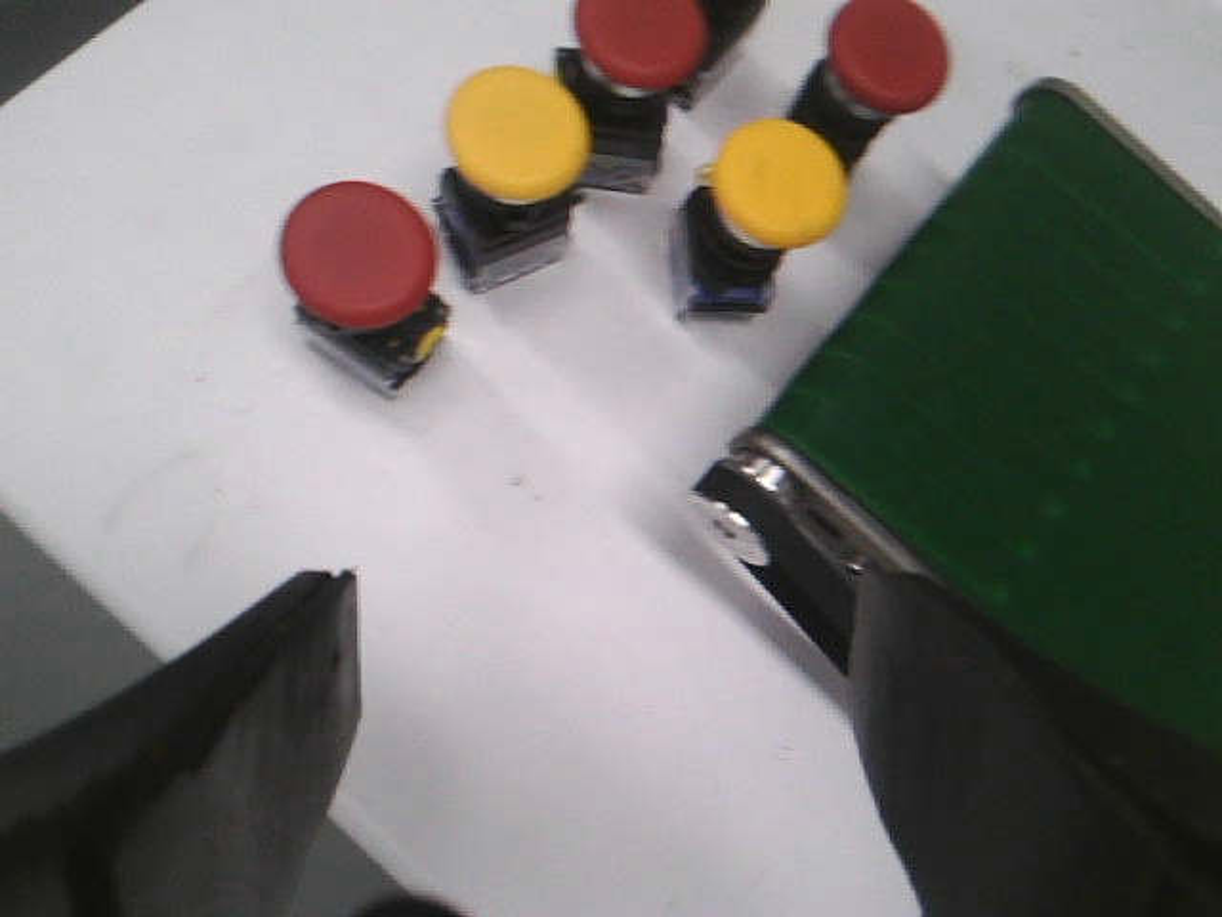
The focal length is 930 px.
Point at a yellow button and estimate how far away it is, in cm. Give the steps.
Position in the image: (516, 125)
Edge pixels: (449, 134), (589, 134)
Apparent size = 589 - 449 = 140 px
Actual size ≈ 3.7 cm
Depth = focal length × actual size / apparent size = 930 × 3.7 / 140 = 24.6 cm
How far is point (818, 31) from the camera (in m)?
0.364
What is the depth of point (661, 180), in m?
0.337
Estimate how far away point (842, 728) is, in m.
0.304
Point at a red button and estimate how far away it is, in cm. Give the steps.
Position in the image: (358, 249)
Edge pixels: (281, 255), (436, 255)
Apparent size = 436 - 281 = 155 px
Actual size ≈ 3.7 cm
Depth = focal length × actual size / apparent size = 930 × 3.7 / 155 = 22.2 cm
